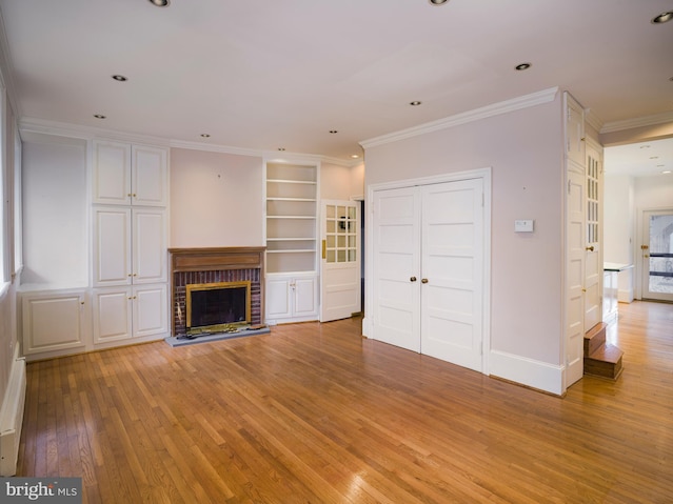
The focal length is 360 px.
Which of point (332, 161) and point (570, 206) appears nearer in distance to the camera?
point (570, 206)

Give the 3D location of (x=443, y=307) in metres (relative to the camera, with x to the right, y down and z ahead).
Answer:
(1.26, 0.66, 4.22)

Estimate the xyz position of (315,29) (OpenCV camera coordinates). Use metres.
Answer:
(-0.14, -1.47, 2.37)

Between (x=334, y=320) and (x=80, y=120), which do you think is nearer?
(x=80, y=120)

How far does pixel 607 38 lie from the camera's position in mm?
2400

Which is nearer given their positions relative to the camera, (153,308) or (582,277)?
(582,277)

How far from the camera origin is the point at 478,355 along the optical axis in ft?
12.7

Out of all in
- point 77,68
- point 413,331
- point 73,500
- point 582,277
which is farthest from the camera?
point 413,331

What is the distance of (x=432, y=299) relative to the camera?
14.2 ft

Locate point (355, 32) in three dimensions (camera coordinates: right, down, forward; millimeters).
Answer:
(127, -1463, 2387)

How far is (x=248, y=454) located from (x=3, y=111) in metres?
3.12

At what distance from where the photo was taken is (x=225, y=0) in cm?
207

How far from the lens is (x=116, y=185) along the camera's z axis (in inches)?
185

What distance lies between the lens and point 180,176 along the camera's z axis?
5235 mm

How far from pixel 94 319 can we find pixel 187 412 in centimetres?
248

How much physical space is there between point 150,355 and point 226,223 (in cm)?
215

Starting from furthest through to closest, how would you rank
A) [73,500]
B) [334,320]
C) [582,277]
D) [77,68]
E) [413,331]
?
[334,320]
[413,331]
[582,277]
[77,68]
[73,500]

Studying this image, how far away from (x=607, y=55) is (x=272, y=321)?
5143mm

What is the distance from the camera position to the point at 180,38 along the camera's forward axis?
2473 millimetres

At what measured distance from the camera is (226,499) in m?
2.00

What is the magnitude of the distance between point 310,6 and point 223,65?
3.44ft

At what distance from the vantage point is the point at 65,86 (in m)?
3.28

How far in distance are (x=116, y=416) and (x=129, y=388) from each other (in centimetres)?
56
